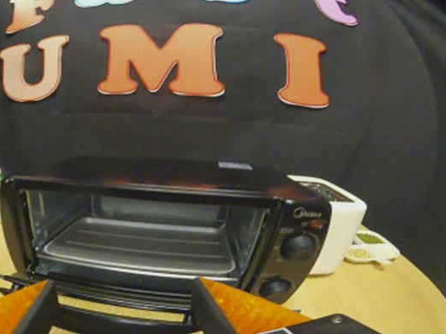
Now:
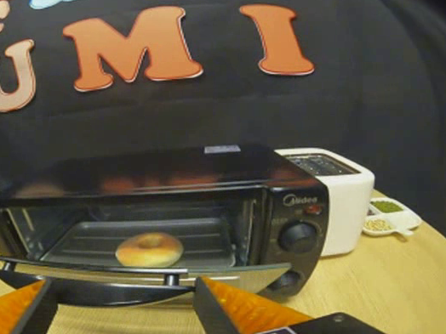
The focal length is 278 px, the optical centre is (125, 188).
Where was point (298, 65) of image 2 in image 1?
[315, 97]
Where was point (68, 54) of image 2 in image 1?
[99, 56]
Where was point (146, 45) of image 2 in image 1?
[177, 59]
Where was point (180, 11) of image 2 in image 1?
[218, 31]
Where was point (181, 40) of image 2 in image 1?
[211, 59]
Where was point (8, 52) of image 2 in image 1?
[41, 44]
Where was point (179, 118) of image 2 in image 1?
[191, 134]
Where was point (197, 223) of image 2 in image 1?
[199, 231]
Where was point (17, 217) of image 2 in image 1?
[33, 201]
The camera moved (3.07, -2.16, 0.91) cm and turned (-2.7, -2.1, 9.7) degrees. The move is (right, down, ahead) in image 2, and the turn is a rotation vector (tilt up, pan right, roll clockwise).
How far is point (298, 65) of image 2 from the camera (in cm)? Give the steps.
Match in image 1: (315, 97)
Lens distortion: too large to triangulate
Estimated depth ≈ 56.1 cm
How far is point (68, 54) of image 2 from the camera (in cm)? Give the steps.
Match in image 1: (99, 56)
Lens distortion: too large to triangulate
Estimated depth ≈ 71.6 cm
